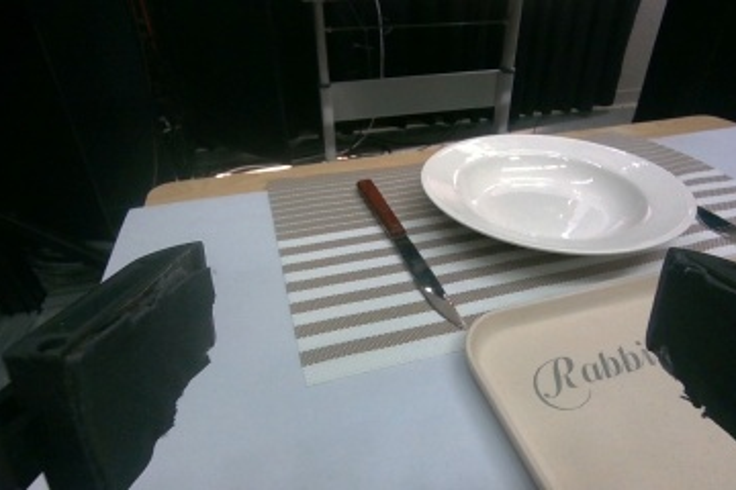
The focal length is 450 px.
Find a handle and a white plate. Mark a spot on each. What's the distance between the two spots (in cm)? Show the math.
Handle: pixel (371, 197), depth ≈ 40.1 cm
White plate: pixel (559, 194), depth ≈ 40.4 cm
Difference in the image plane ≈ 17.1 cm
Depth difference = 40.4 - 40.1 = 0.3 cm
Distance = sqrt(difference in the image plane^2 + depth difference^2) = sqrt(17.1^2 + 0.3^2) = 17.1 cm
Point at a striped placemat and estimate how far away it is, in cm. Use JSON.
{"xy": [369, 327], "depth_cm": 27.7}
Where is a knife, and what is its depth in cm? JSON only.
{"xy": [426, 280], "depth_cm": 31.0}
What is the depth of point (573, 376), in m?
0.24
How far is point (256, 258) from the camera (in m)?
0.34
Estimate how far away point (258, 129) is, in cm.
173.8
